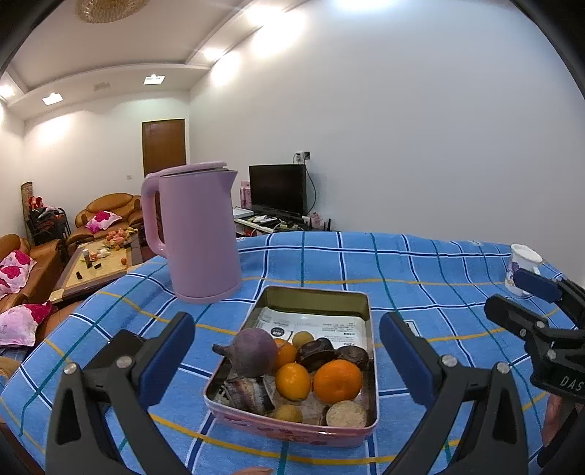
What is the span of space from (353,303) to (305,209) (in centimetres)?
164.7

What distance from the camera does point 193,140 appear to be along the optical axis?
11.667ft

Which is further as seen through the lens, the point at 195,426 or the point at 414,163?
the point at 414,163

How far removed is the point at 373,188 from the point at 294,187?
2.244ft

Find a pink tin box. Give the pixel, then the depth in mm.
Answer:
(314, 292), 316 mm

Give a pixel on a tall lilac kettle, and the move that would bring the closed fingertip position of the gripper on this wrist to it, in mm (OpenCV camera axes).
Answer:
[197,234], offset (-136, -59, 196)

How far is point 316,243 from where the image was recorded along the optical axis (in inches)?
18.67

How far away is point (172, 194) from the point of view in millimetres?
301

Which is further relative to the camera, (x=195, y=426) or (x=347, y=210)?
(x=347, y=210)

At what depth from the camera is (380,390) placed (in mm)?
193

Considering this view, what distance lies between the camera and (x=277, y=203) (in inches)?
82.61

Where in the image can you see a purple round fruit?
(254,351)

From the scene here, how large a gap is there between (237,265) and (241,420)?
0.289 m

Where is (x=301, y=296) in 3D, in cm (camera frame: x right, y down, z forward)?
(2.2, 6.9, 32.5)

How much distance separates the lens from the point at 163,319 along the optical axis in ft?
1.016

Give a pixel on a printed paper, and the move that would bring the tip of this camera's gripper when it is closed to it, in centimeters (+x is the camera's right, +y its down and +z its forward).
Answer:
(318, 325), offset (4.6, 7.3, 17.2)

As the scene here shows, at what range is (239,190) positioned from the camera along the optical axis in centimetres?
273.1

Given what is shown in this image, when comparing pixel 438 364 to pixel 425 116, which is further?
pixel 425 116

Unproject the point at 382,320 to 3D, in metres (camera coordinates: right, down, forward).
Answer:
(0.049, 0.036, 0.102)

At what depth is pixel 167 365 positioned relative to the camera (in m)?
0.074

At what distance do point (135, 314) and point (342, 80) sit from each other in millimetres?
1913
